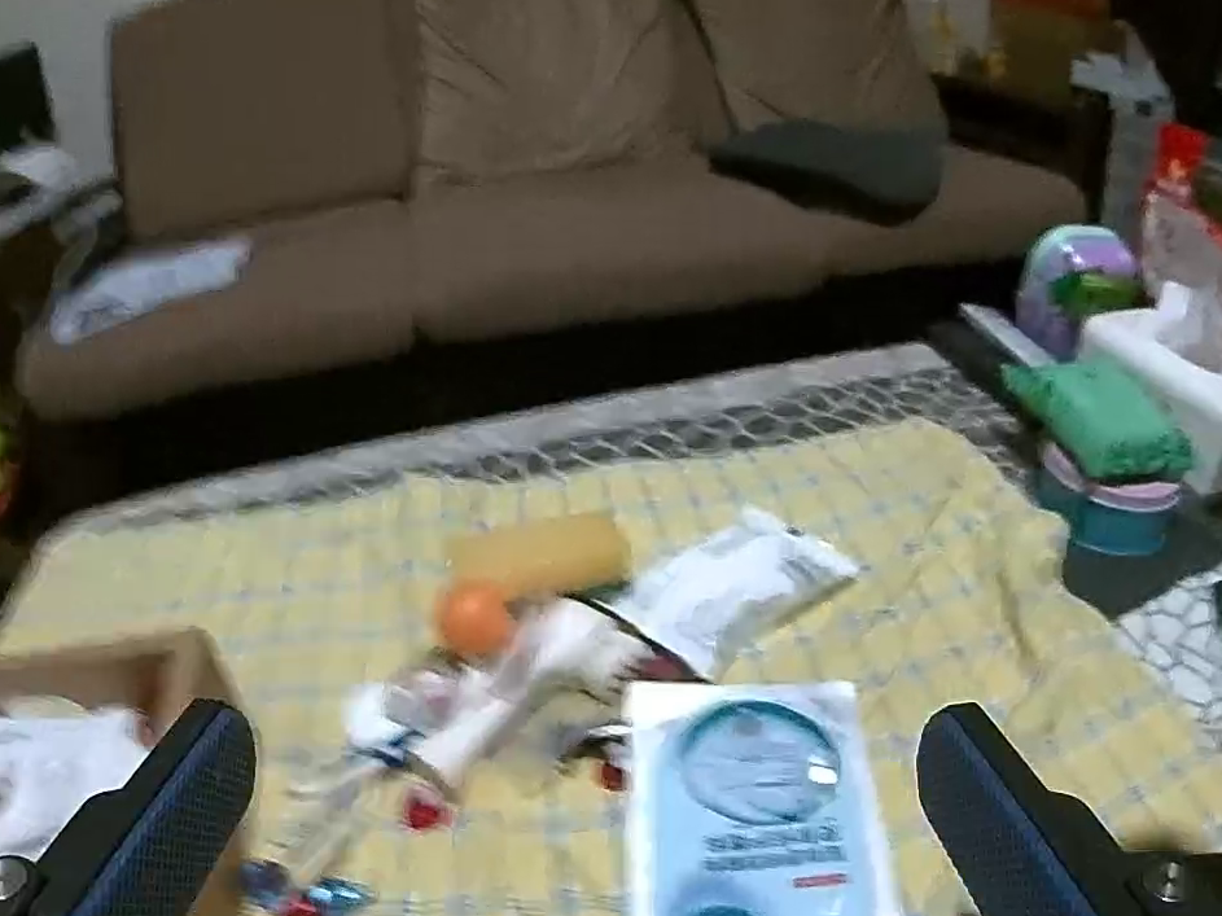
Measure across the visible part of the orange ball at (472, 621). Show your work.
Real size ≈ 4.1 cm
Opposite edges: (434, 621), (515, 621)
Size in the image = 515 - 434 = 81 px
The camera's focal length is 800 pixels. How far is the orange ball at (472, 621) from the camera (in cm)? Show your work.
Distance from the camera = focal length · real size / size in the image = 800 · 4.1 / 81 = 40.5 cm
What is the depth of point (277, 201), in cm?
138.6
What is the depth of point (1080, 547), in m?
0.458
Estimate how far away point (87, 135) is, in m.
1.381
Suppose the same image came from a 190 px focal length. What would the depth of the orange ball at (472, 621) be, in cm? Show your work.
Distance from the camera = focal length · real size / size in the image = 190 · 4.1 / 81 = 9.6 cm
